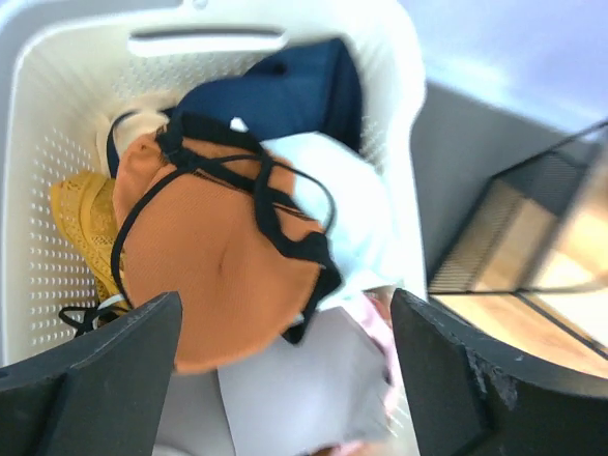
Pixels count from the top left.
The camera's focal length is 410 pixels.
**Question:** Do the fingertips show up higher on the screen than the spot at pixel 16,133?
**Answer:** No.

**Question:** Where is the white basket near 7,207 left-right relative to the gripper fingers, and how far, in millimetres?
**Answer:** 170 mm left to line up with the white basket near 7,207.

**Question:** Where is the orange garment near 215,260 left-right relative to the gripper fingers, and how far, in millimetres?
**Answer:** 42 mm left to line up with the orange garment near 215,260.

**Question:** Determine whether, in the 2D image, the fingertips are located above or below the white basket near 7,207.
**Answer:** In the 2D image, the fingertips are below the white basket near 7,207.

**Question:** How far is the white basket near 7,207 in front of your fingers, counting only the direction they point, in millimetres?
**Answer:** 95 mm from the fingertips.

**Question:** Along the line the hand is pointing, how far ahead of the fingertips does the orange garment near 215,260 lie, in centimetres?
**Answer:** 7.3 cm or so.

